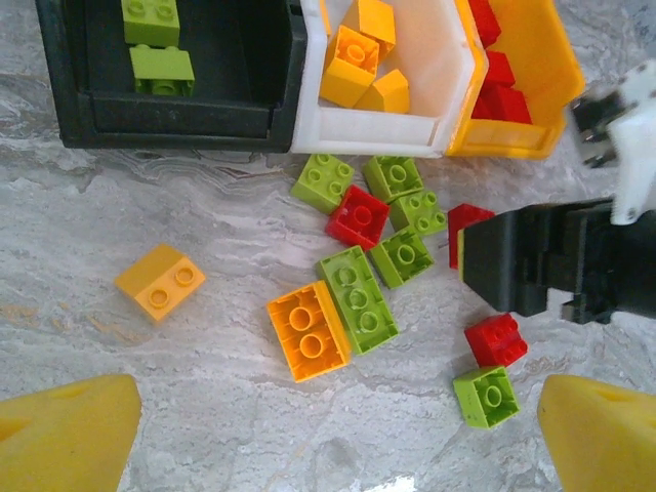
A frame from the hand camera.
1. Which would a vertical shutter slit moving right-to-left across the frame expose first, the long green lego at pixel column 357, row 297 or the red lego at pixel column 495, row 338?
The red lego.
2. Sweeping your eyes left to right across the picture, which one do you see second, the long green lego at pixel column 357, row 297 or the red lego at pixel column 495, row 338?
The red lego.
